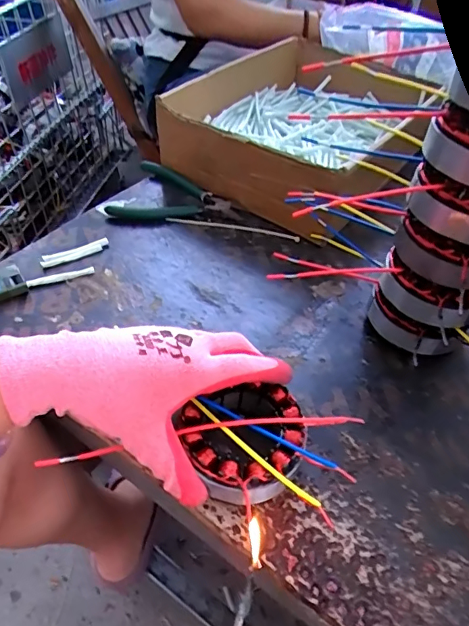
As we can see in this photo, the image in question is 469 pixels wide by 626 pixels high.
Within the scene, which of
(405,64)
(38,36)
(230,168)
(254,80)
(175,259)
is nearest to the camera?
(175,259)

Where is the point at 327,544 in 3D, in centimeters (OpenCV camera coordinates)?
(5.9, 14.8, 29.9)

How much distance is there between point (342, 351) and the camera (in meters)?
0.41

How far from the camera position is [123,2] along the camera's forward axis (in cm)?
104.0

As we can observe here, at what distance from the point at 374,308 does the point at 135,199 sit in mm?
297

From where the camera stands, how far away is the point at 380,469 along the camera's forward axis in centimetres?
33.8

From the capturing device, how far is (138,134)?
1082 millimetres

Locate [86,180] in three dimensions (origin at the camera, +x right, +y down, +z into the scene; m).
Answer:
(-0.422, -0.378, 1.341)

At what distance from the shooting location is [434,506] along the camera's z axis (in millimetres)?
321

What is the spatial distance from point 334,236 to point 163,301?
0.20m

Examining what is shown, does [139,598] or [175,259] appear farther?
[139,598]

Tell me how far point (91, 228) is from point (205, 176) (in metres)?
0.14

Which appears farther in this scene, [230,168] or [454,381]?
[230,168]

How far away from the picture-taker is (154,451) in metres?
0.28

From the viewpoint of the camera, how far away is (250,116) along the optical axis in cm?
62.2

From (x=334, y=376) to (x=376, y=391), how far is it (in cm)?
3.5

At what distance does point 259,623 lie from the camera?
2.429 feet

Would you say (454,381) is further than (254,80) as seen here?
No

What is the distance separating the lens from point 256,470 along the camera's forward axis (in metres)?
0.29

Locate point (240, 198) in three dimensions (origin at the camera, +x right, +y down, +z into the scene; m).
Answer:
(0.007, -0.130, 0.534)

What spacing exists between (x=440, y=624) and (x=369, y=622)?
0.138ft

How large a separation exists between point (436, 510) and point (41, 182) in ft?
3.47

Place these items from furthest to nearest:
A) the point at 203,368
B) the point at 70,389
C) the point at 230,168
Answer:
the point at 230,168, the point at 203,368, the point at 70,389
